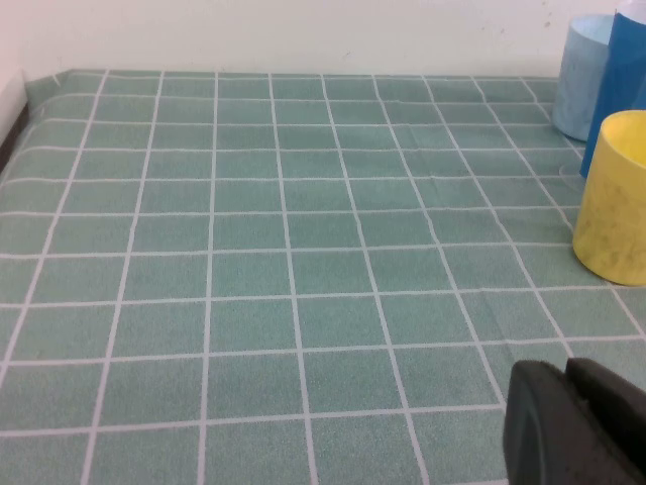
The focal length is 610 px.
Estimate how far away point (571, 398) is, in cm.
9.7
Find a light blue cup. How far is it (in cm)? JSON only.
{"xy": [580, 79], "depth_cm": 51.4}
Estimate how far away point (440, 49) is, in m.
0.623
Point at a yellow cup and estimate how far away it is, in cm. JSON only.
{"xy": [614, 212], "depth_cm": 37.3}
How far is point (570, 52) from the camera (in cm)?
51.2
